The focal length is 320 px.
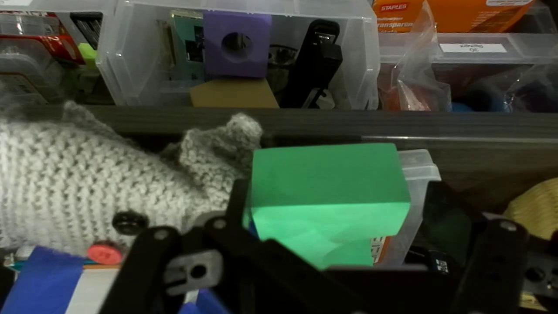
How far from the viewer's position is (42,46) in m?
0.42

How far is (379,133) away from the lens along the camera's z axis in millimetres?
204

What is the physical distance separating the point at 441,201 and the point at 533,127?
0.12 m

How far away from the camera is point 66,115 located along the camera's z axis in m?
0.18

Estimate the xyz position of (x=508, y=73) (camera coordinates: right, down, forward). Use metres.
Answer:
(0.290, -0.105, 0.405)

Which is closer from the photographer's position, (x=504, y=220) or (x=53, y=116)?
(x=504, y=220)

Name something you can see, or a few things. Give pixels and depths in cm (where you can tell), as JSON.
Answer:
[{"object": "green block", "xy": [329, 175], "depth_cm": 15.5}, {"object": "clear plastic container", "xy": [421, 167]}]

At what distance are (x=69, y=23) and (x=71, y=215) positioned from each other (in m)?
0.33

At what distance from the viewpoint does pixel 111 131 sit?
196mm

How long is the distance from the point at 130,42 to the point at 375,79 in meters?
0.27

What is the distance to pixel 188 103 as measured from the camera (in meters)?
0.43

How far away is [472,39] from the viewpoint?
408mm

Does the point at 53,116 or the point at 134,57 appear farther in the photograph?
the point at 134,57

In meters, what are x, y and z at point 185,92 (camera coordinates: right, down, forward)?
(-0.125, -0.086, 0.429)

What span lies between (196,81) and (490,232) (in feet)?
1.32

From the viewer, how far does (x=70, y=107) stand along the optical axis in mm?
183

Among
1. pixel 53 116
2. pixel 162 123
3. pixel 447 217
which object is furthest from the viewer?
pixel 162 123

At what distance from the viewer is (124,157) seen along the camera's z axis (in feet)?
0.51
